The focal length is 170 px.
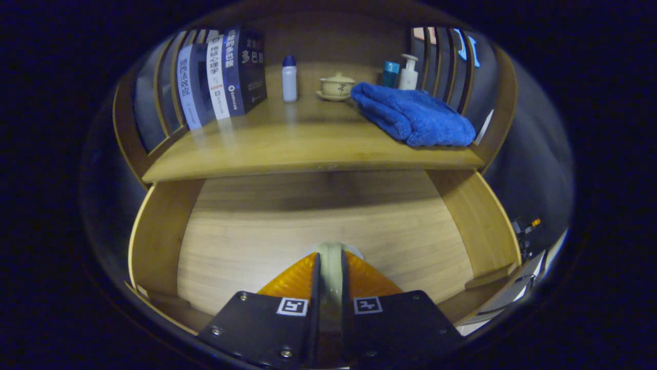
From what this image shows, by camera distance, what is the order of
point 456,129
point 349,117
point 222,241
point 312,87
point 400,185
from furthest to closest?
point 312,87
point 400,185
point 349,117
point 222,241
point 456,129

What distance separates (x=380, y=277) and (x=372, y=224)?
0.15 meters

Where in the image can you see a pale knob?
(332, 253)

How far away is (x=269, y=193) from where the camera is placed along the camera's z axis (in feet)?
0.90

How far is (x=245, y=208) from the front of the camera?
0.818 ft

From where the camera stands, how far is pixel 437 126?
15.9 centimetres

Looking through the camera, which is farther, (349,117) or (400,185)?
(400,185)

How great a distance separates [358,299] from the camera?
6.6 centimetres

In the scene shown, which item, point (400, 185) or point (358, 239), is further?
point (400, 185)

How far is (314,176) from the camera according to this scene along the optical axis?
0.31 metres

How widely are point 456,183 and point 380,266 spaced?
0.21 m

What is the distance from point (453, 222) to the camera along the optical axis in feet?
0.81

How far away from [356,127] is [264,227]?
21.1 centimetres

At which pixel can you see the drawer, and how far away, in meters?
(318, 226), 0.237 meters

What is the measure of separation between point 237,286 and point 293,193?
7.51 inches

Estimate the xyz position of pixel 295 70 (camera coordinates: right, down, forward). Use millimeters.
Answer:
(-76, -285, 248)

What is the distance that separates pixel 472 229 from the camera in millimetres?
201

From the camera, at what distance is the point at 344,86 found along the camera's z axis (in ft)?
0.92

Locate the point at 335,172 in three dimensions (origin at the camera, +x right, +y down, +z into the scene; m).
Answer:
(0.007, -0.041, 0.318)

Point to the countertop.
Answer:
(287, 149)
